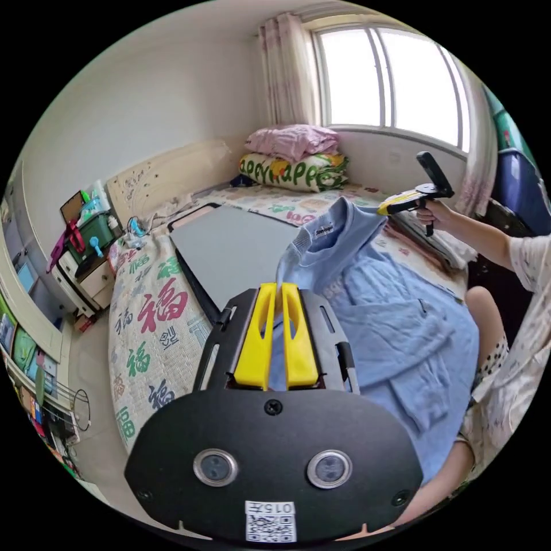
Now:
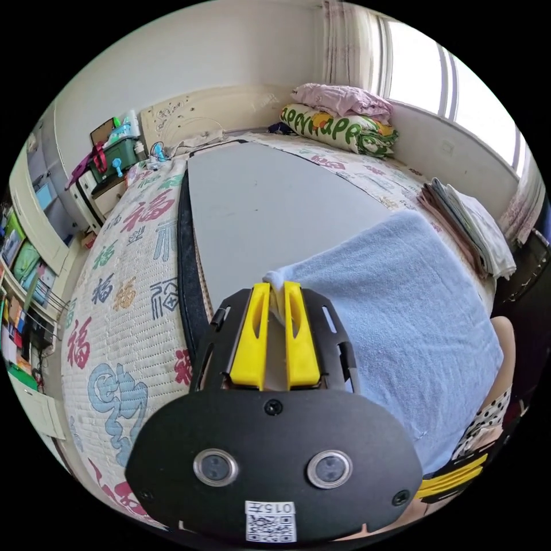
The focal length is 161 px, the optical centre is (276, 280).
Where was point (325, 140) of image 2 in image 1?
[287, 186]
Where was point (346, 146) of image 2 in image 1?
[307, 188]
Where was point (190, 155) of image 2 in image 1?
[169, 228]
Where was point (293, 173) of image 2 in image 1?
[283, 245]
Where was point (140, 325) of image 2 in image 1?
hidden
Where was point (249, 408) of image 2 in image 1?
on the gripper
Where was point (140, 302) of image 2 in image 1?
hidden
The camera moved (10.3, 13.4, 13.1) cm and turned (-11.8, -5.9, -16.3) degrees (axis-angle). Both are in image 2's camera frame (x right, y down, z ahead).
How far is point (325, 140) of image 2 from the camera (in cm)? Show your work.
Same point in image 1: (287, 186)
Lens distortion: too large to triangulate
Depth by eye ≈ 109.4 cm
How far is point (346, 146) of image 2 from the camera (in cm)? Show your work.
Same point in image 1: (307, 188)
Lens distortion: too large to triangulate
Depth by eye ≈ 98.9 cm
